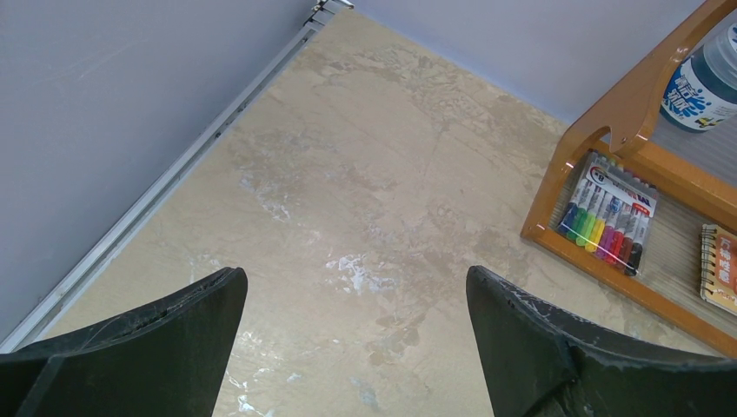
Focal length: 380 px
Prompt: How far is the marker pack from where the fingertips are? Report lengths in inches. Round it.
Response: 16 inches

